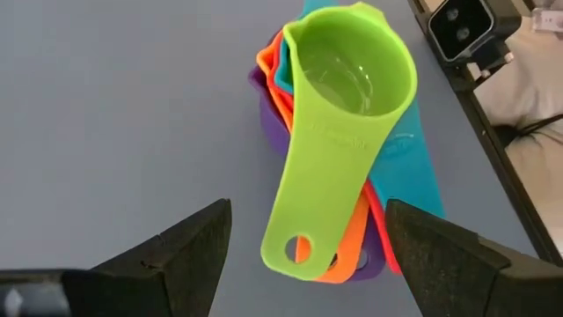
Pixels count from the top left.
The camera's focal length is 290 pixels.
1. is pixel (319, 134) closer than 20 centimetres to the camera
Yes.
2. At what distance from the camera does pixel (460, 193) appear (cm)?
20.3 centimetres.
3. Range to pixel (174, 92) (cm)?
19.4 centimetres.
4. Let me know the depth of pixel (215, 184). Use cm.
18.0 centimetres.
